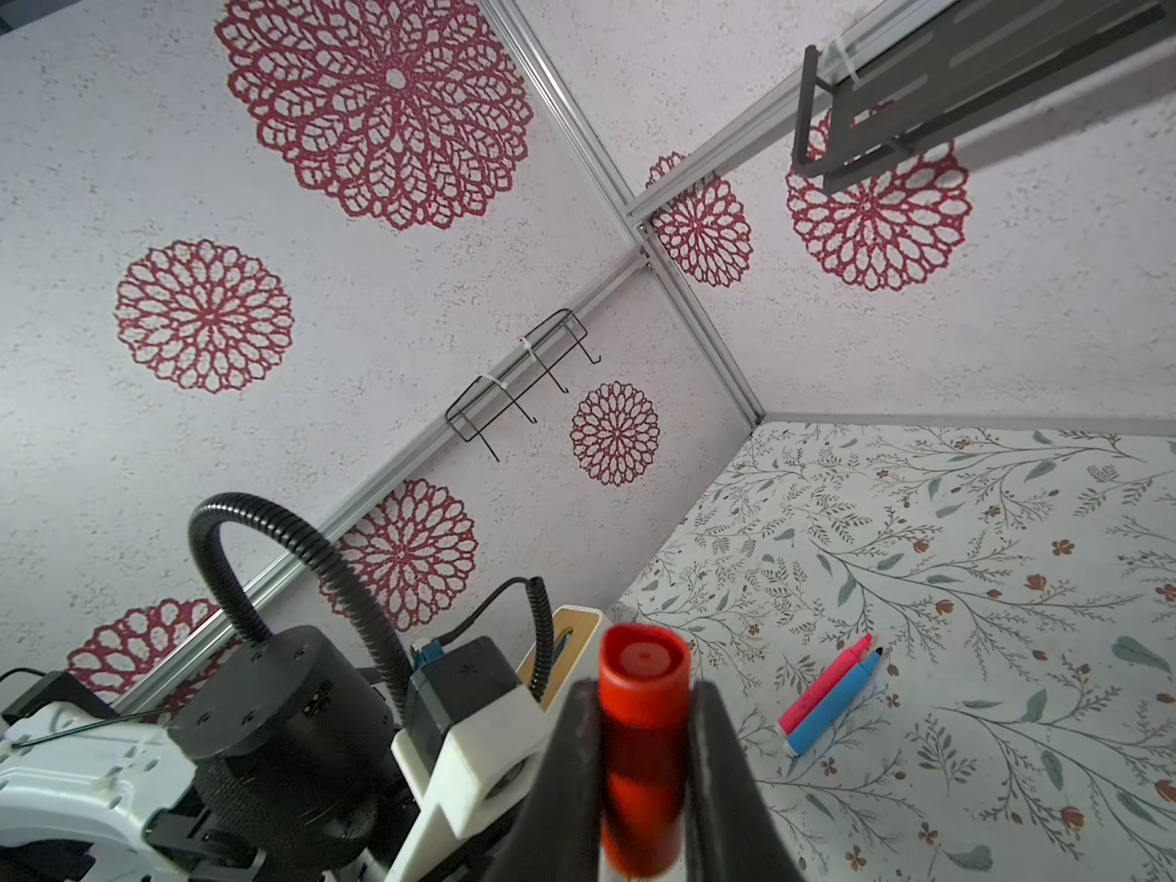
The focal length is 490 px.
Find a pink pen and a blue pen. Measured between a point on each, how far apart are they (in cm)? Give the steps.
Pink pen: pixel (853, 653), depth ≈ 46.6 cm
Blue pen: pixel (809, 730), depth ≈ 44.1 cm
Offset in the image plane ≈ 7.3 cm
Depth offset = 46.6 - 44.1 = 2.5 cm
Total distance = √(offset in the image plane² + depth offset²) = √(7.3² + 2.5²) = 7.7 cm
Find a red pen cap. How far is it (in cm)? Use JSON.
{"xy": [643, 687], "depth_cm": 7.5}
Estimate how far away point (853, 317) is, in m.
0.670
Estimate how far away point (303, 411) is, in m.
0.645
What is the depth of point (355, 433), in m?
0.674
